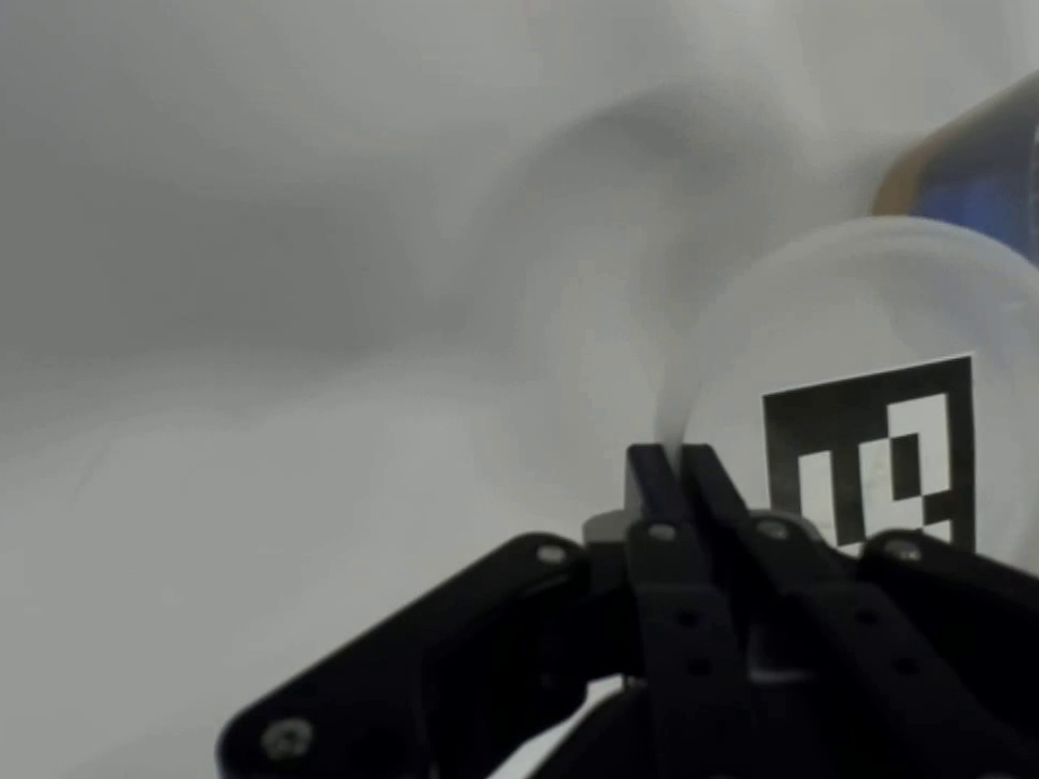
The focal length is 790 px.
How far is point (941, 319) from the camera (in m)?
0.194
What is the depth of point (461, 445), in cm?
20.9
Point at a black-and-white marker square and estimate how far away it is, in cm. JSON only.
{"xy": [869, 434], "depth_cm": 19.7}
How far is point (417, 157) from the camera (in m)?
0.206
